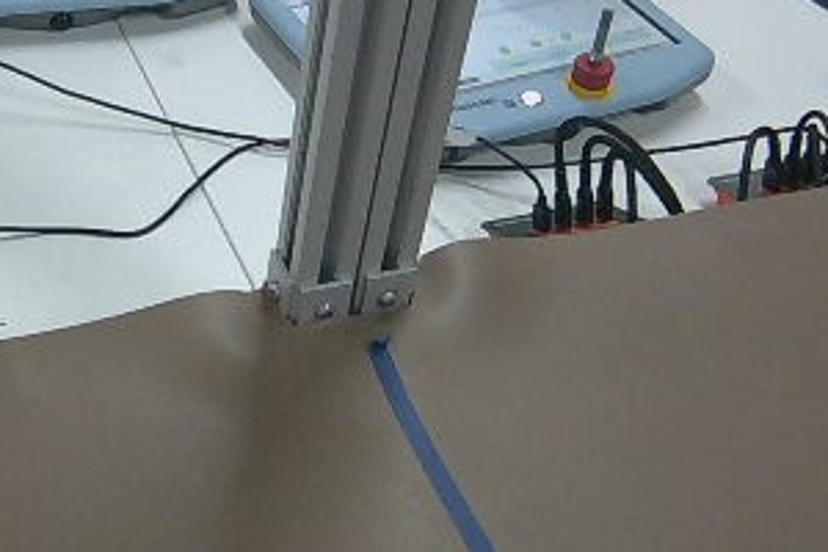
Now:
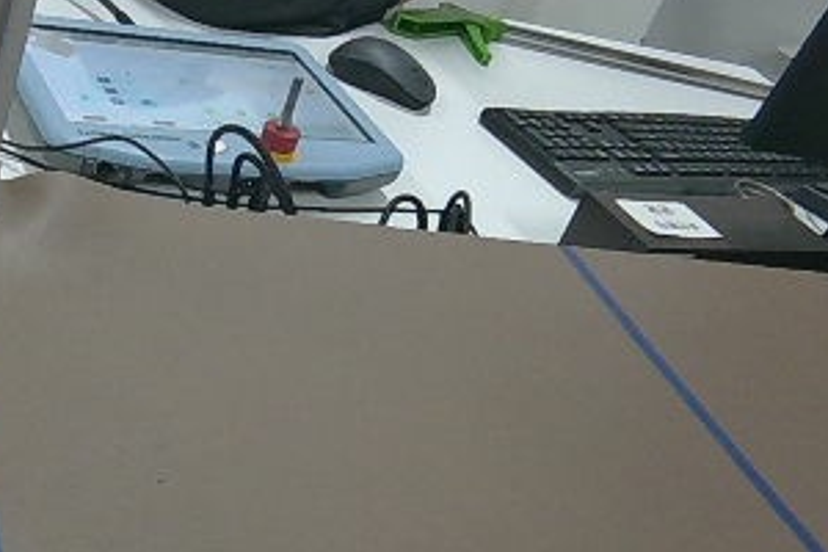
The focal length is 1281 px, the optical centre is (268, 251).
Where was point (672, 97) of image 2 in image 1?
out of view
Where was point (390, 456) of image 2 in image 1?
out of view
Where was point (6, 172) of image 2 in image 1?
hidden
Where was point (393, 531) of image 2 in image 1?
out of view
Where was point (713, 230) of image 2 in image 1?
out of view
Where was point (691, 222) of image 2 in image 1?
out of view
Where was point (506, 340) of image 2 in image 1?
out of view
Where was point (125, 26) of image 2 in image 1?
out of view
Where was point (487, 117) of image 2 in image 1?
out of view
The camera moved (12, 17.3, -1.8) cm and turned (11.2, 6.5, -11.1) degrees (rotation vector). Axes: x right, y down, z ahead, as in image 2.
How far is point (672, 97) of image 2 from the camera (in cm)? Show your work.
Match in image 1: out of view, so can't triangulate
Depth by eye ≈ 149.5 cm
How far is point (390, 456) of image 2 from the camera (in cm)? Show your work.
Match in image 1: out of view, so can't triangulate
Depth by eye ≈ 56.6 cm
